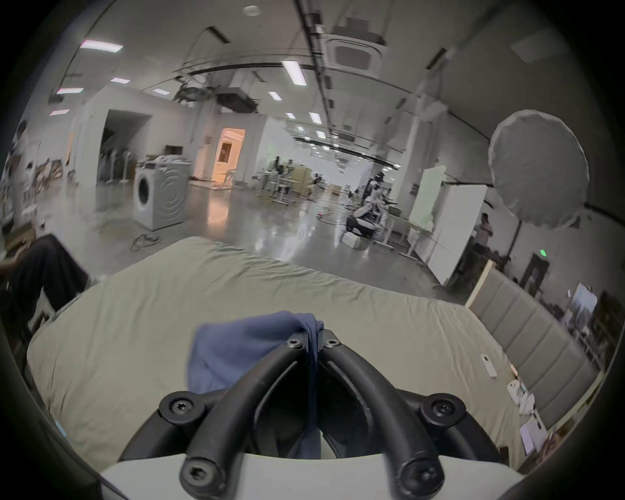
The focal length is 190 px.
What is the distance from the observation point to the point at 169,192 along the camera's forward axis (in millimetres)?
1822

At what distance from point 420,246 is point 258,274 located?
3829mm

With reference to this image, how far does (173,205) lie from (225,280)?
2.03 meters

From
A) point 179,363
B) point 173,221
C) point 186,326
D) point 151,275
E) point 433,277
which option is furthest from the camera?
point 433,277

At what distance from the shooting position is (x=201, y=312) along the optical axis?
21.50 inches

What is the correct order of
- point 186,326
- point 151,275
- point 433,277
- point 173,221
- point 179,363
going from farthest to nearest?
point 433,277 → point 173,221 → point 151,275 → point 186,326 → point 179,363

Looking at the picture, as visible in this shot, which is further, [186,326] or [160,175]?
[160,175]

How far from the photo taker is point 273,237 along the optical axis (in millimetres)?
2783

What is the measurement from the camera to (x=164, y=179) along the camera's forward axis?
1.67 m

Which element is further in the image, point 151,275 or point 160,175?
point 160,175

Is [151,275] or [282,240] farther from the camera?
[282,240]

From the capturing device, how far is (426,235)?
3444 mm

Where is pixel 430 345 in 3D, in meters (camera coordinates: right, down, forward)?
(0.494, 0.397, 0.609)

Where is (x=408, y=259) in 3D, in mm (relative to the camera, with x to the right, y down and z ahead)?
(1903, 169, 3401)

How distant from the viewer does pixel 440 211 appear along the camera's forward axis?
3035 mm

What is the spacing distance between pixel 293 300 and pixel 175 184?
2297 millimetres

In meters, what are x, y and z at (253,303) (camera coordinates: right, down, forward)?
(-0.227, 0.202, 0.666)

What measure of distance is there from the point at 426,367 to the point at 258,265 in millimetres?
897

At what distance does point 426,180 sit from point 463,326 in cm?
388.2

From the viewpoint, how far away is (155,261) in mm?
716

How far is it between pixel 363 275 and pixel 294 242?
1140 mm

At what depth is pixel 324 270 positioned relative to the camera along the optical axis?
7.109 feet

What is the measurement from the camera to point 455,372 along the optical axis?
0.47m
